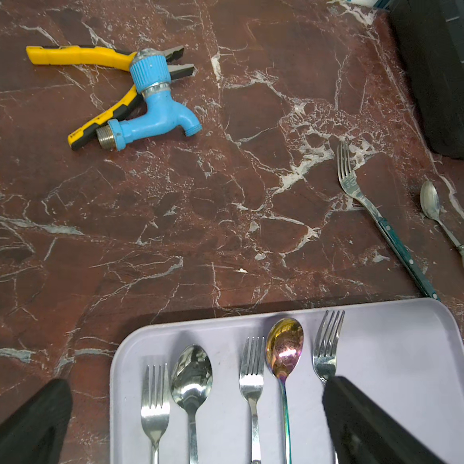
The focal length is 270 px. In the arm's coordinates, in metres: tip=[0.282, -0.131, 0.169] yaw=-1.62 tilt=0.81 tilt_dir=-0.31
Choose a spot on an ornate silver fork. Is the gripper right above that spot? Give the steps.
Ornate silver fork: pixel (251, 362)
Where the gripper would land: (152, 350)
Gap right in the picture: about 0.094 m
Gap up in the picture: about -0.011 m
Picture right, in the arm's axes = (cos(yaw), sin(yaw)) = (cos(-1.62), sin(-1.62)) = (-0.049, -0.999)
Picture up, in the arm's axes = (-sin(yaw), cos(yaw)) = (0.999, -0.049)
Move = gap right * picture right + gap up * picture up = 0.094 * (-0.049, -0.999) + (-0.011) * (0.999, -0.049) = (-0.016, -0.093) m
Target = tip + move = (0.282, -0.131) + (-0.016, -0.093) = (0.266, -0.224) m
Length of the move = sqrt((-0.016)^2 + (-0.093)^2) = 0.094 m
Lined up (within 0.02 m)? 0.094 >= 0.02, so no
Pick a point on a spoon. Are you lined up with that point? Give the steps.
Spoon: pixel (191, 379)
Where the gripper would land: (152, 350)
Gap right in the picture: about 0.031 m
Gap up in the picture: about -0.019 m
Picture right, in the arm's axes = (cos(yaw), sin(yaw)) = (cos(-1.62), sin(-1.62)) = (-0.049, -0.999)
Picture up, in the arm's axes = (-sin(yaw), cos(yaw)) = (0.999, -0.049)
Move = gap right * picture right + gap up * picture up = 0.031 * (-0.049, -0.999) + (-0.019) * (0.999, -0.049) = (-0.020, -0.030) m
Target = tip + move = (0.282, -0.131) + (-0.020, -0.030) = (0.262, -0.161) m
Length of the move = sqrt((-0.020)^2 + (-0.030)^2) = 0.036 m
Lined up (within 0.02 m)? 0.036 >= 0.02, so no
